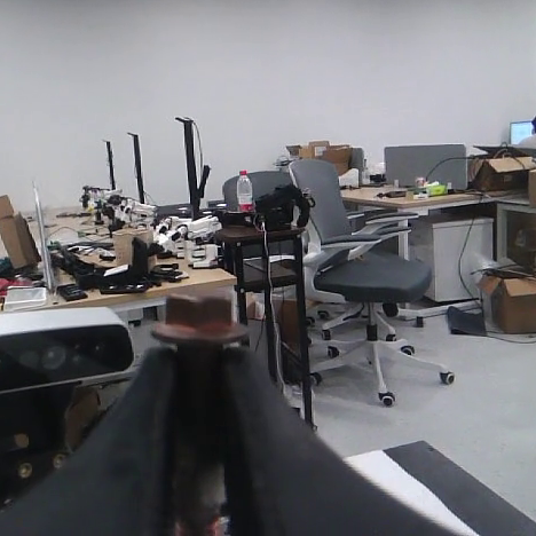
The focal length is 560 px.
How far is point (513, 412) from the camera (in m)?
2.199
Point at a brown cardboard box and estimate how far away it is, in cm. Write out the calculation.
Location: (12, 226)
Opposite edges: (1, 195), (27, 265)
Apparent size = sqrt((27 - 1)^2 + (265 - 195)^2) = 75 px
Real size ≈ 28.3 cm
Distance from the camera = focal length * real size / apparent size = 560 * 28.3 / 75 = 211.3 cm
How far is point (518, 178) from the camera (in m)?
3.200
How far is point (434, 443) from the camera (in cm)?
204.5
